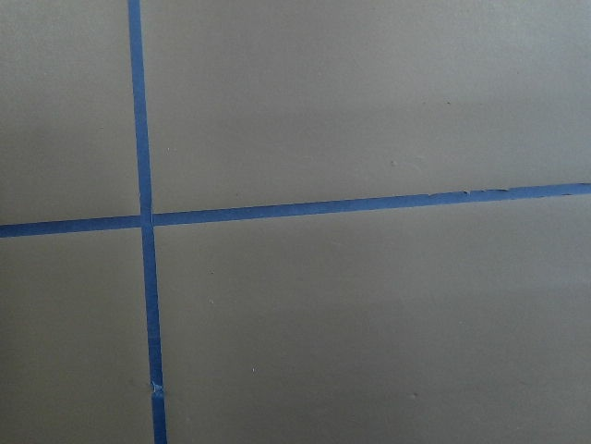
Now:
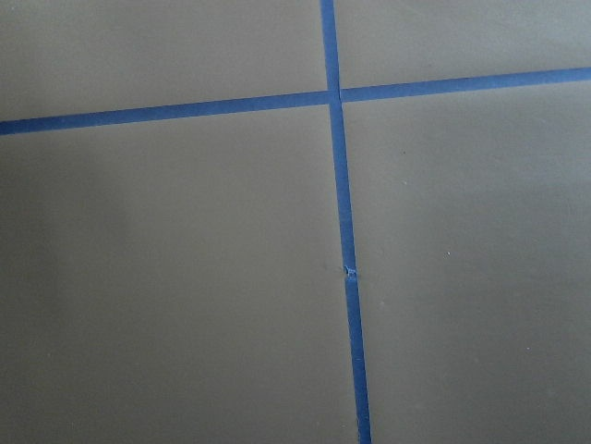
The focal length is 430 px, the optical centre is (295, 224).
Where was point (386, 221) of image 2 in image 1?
[193, 338]
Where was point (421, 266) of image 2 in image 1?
[227, 383]
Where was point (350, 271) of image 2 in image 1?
[156, 387]
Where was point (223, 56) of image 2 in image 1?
[42, 182]
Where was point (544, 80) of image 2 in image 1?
[341, 209]
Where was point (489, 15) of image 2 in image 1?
[291, 150]
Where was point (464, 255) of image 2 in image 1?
[269, 372]
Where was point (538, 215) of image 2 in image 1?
[339, 333]
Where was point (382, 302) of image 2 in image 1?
[188, 418]
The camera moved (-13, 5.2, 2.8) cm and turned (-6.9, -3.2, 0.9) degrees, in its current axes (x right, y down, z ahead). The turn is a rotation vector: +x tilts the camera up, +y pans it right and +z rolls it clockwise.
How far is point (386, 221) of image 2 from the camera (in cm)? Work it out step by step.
In image 1: (193, 338)
Lens distortion: small
Without the rotation = (193, 338) rotated by (6.9, 3.2, -0.9) degrees = (222, 284)
Shift in x = 222 − 386 = -164 px
Pixels from centre = 222 − 295 = -73 px
Depth = (focal length × move right − pixels from centre × move ahead) ÷ shift = (430 × (-13) − (-73) × 2.8) ÷ (-164) = (-5590 − (-204.4)) ÷ (-164) = -5385.6 ÷ (-164) = 32.8 cm
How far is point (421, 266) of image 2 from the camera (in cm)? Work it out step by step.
In image 1: (227, 383)
Lens distortion: small
Without the rotation = (227, 383) rotated by (6.9, 3.2, -0.9) degrees = (255, 326)
Shift in x = 255 − 421 = -166 px
Pixels from centre = 255 − 295 = -40 px
Depth = (focal length × move right − pixels from centre × move ahead) ÷ shift = (430 × (-13) − (-40) × 2.8) ÷ (-166) = (-5590 − (-112)) ÷ (-166) = -5478 ÷ (-166) = 33.0 cm
